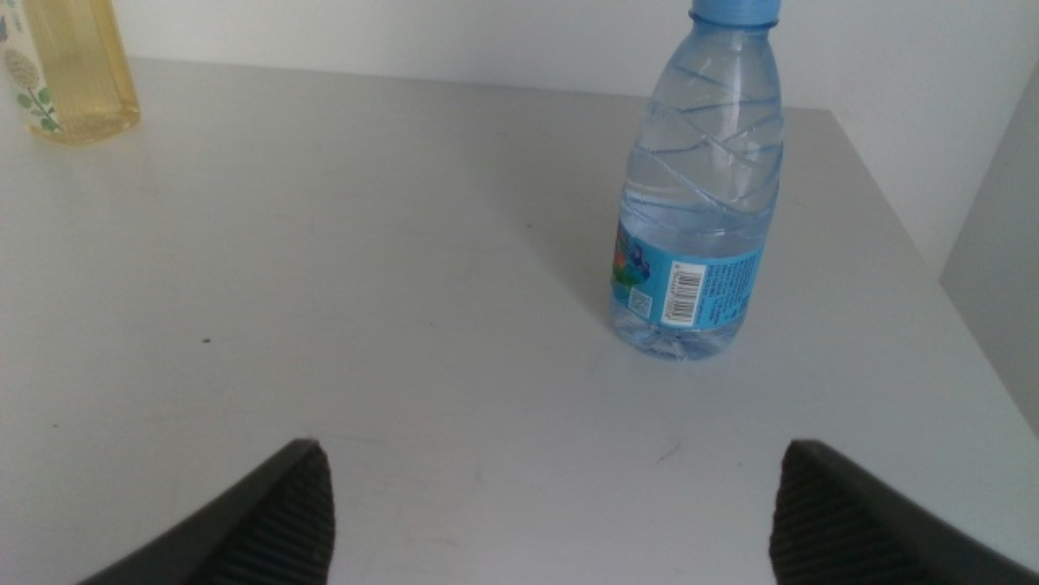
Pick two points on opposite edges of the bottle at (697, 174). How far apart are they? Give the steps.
Real span: about 6.0 cm
Opposite edges: (628, 160), (776, 190)
Span in the image = sqrt((776 - 628)^2 + (190 - 160)^2) = 151 px
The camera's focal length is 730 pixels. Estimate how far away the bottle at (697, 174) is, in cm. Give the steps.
Depth = focal length * real span / span in the image = 730 * 6.0 / 151 = 29.0 cm
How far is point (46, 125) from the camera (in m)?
0.493
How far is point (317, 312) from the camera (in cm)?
36.5
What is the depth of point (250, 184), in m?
0.470
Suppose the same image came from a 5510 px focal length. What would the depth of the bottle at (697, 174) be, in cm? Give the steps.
Depth = focal length * real span / span in the image = 5510 * 6.0 / 151 = 218.9 cm
